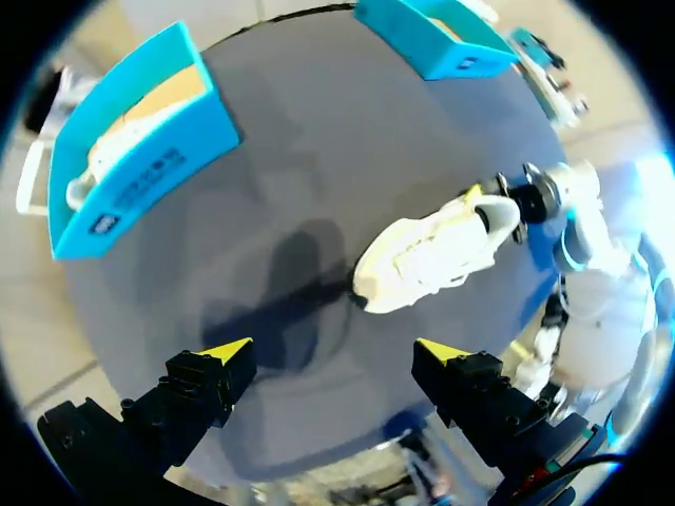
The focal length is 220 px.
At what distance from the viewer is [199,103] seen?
0.165 meters

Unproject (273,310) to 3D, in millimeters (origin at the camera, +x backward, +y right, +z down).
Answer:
(-317, -92, 78)

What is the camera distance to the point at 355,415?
1.129 ft

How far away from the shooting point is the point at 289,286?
12.60 inches

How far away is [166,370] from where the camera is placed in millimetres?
289

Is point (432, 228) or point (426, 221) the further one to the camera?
point (426, 221)

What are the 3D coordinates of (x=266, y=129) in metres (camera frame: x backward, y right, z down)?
(-0.305, -0.112, -0.209)

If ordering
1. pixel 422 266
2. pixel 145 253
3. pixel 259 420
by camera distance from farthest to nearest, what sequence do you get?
pixel 259 420
pixel 145 253
pixel 422 266

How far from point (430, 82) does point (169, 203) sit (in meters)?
0.576

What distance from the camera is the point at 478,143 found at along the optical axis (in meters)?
0.367

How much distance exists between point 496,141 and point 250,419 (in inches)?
31.49

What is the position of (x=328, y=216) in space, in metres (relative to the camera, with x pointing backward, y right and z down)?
(-0.325, -0.011, -0.061)

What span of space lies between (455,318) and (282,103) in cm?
49.6

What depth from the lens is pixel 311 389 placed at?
33.0cm

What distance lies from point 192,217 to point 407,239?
32.3cm

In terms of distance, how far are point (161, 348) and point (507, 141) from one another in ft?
2.927

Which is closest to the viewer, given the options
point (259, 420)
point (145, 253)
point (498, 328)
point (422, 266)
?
point (422, 266)

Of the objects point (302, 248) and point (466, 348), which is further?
point (466, 348)

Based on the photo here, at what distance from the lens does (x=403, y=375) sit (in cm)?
35.4

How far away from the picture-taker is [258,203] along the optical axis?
309mm

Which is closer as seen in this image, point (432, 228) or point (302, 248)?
point (432, 228)

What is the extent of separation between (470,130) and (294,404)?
0.654m

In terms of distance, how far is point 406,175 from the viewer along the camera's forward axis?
34.2 cm
